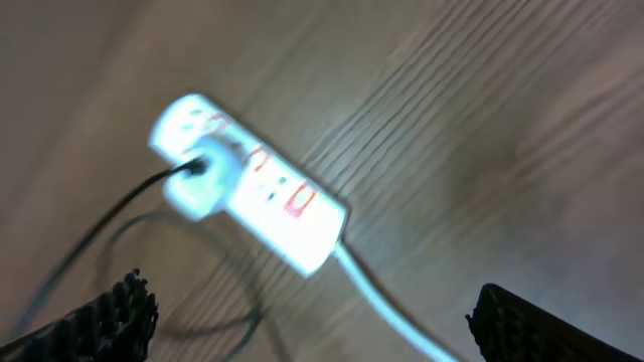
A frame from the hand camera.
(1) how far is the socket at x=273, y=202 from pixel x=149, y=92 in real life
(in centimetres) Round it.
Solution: 19 cm
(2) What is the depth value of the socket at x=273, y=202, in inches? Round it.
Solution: 12 in
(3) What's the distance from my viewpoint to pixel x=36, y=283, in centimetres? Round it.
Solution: 41 cm
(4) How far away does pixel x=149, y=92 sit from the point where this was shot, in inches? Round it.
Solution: 14 in
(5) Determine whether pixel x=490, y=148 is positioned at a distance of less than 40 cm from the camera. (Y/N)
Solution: Y
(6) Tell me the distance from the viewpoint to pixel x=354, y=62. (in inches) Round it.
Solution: 12 in
